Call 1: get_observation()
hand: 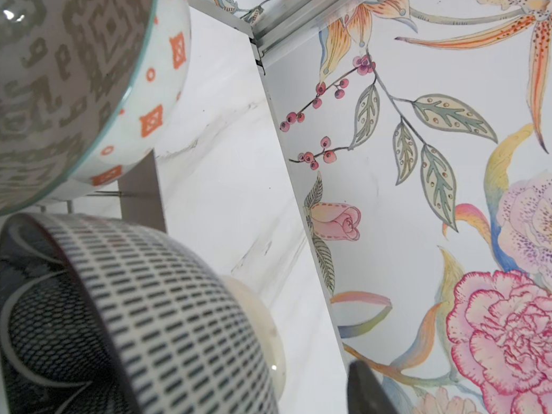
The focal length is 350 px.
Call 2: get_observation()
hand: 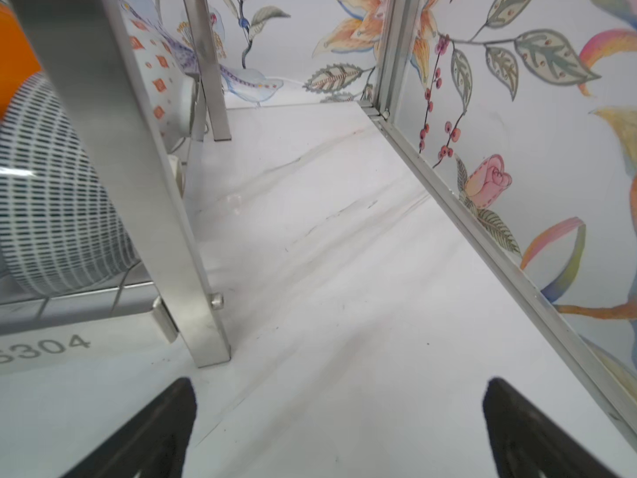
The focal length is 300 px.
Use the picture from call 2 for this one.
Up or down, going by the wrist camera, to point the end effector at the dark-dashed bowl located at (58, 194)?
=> Up, in its own frame.
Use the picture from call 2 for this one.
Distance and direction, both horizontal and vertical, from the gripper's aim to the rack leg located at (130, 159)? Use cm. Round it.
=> 7 cm to the left and 6 cm up should do it.
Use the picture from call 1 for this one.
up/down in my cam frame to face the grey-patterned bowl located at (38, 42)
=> Direction: up.
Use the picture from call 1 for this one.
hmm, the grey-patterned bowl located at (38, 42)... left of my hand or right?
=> I'd say left.
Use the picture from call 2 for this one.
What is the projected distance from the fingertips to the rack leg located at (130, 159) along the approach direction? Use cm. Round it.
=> 3 cm.
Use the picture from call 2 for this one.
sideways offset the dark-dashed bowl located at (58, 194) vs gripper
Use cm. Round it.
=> Probably 13 cm to the left.
